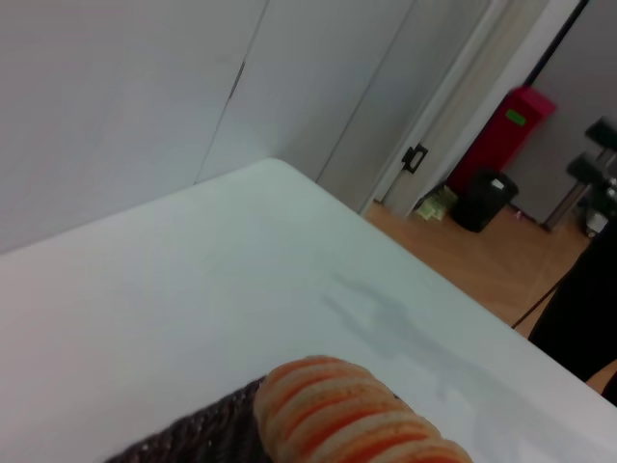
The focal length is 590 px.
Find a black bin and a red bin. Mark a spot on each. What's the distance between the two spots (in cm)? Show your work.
Black bin: at (486, 198), depth ≈ 255.0 cm
Red bin: at (500, 134), depth ≈ 262.1 cm
Offset across the image ≈ 29.9 cm
Depth offset = 262.1 − 255.0 = 7.1 cm
Distance = √(offset across the image² + depth offset²) = √(29.9² + 7.1²) = 30.7 cm
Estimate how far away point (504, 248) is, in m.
2.616
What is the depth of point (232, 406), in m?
0.476
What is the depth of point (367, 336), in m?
0.670
